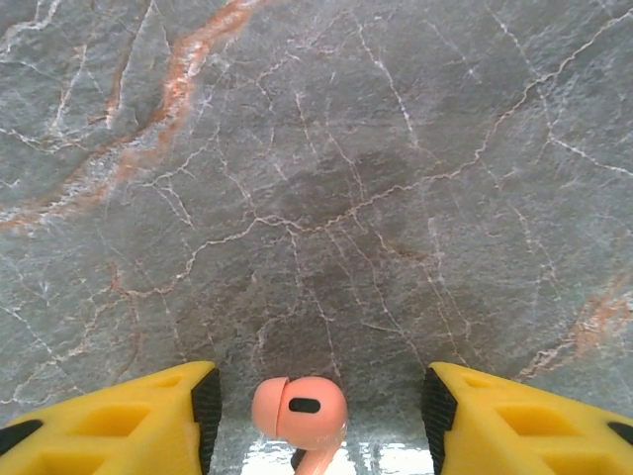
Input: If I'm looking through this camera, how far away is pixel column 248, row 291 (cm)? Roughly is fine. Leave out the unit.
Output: 9
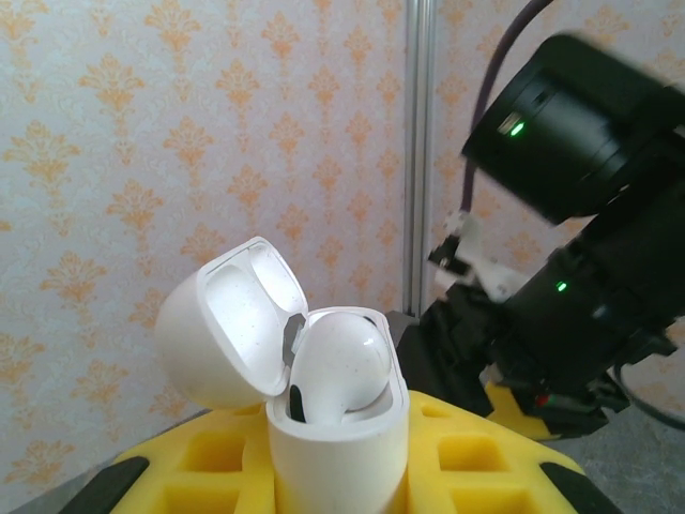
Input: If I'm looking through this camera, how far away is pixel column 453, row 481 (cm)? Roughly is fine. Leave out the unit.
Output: 6
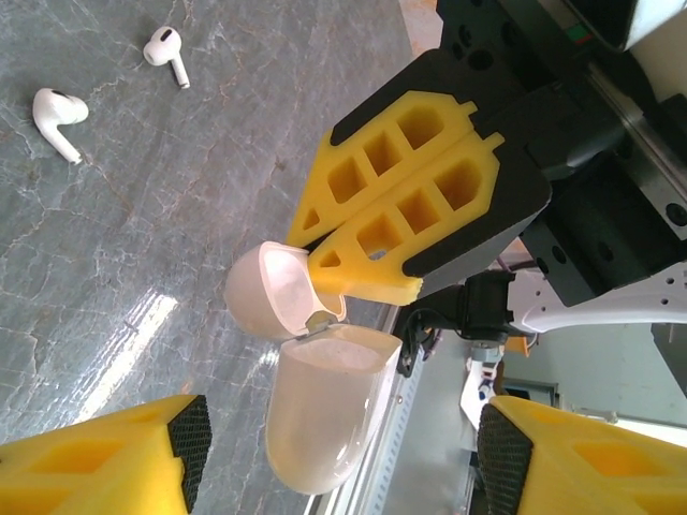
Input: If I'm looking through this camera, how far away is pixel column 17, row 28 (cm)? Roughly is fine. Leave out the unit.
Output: 18
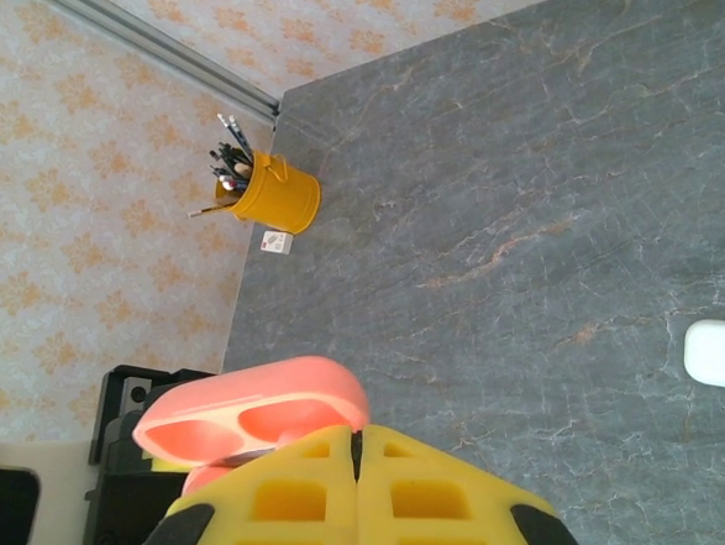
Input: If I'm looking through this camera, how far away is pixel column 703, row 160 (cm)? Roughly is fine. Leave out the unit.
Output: 37
